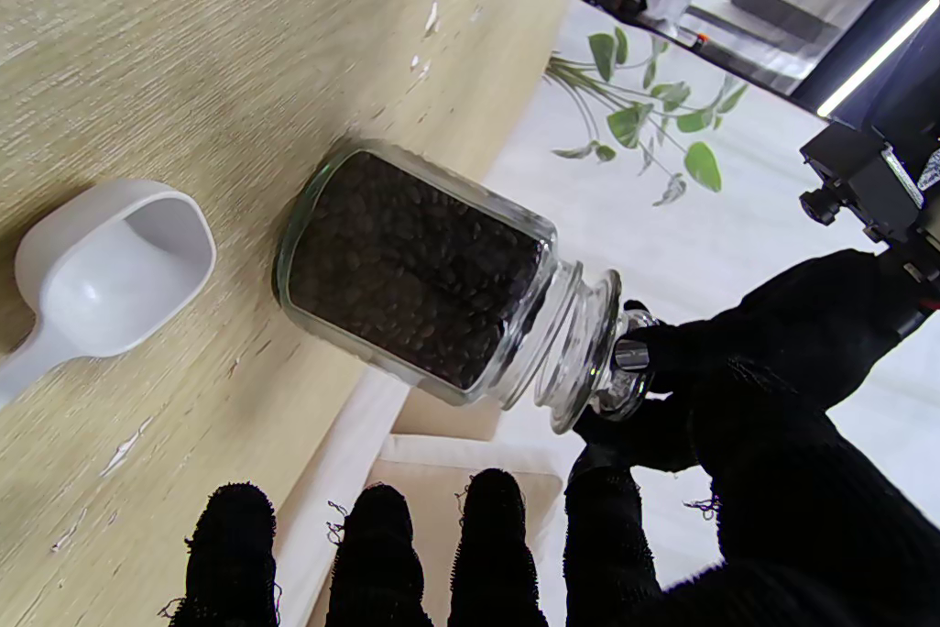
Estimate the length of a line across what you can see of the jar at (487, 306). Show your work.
Physical size ≈ 19.4 cm
Edge pixels: (293, 209), (646, 385)
Size in the image = sqrt((646 - 293)^2 + (385 - 209)^2) = 394 px
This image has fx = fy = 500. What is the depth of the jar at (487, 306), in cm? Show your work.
Depth = focal length * physical size / size in the image = 500 * 19.4 / 394 = 24.6 cm
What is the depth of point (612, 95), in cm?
100.3
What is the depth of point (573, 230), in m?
0.817
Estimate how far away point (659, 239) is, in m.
0.842
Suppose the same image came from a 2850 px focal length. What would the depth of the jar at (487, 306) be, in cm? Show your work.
Depth = focal length * physical size / size in the image = 2850 * 19.4 / 394 = 140.3 cm
